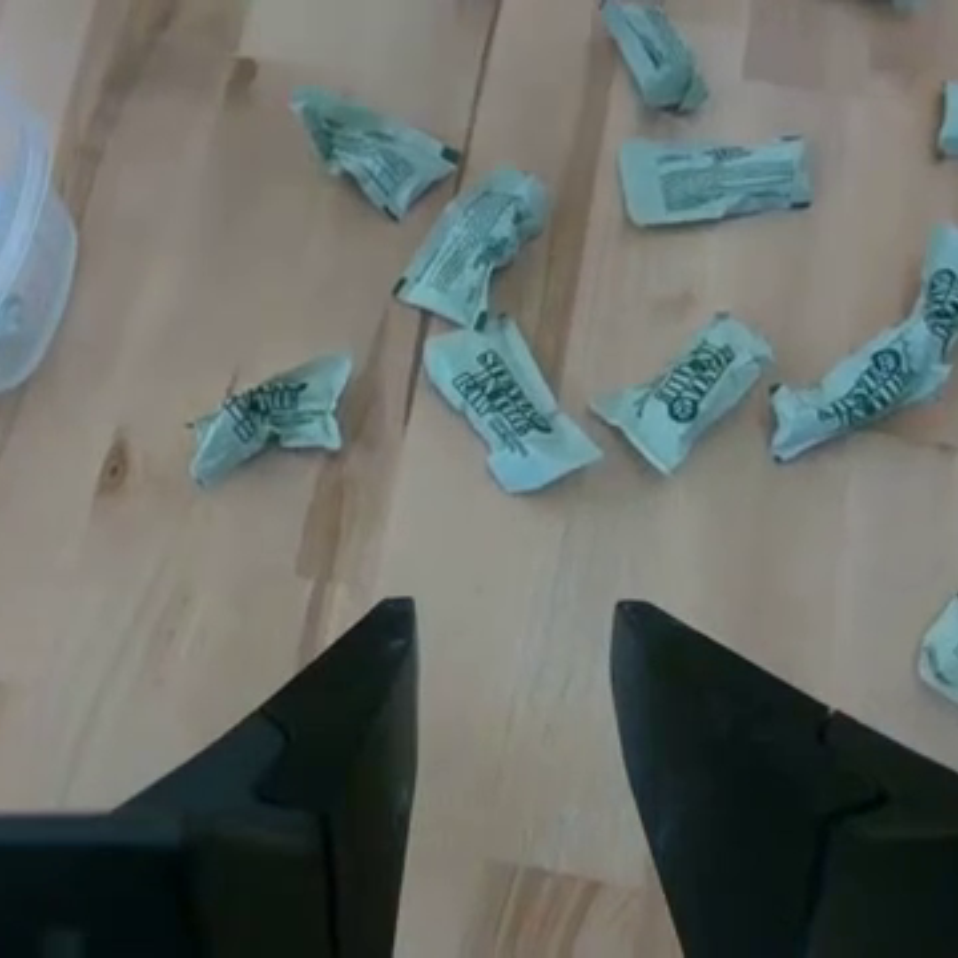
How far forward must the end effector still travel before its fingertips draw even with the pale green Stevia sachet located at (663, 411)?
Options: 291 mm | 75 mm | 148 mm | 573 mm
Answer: 148 mm
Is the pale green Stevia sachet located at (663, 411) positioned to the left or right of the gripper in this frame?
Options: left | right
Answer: right
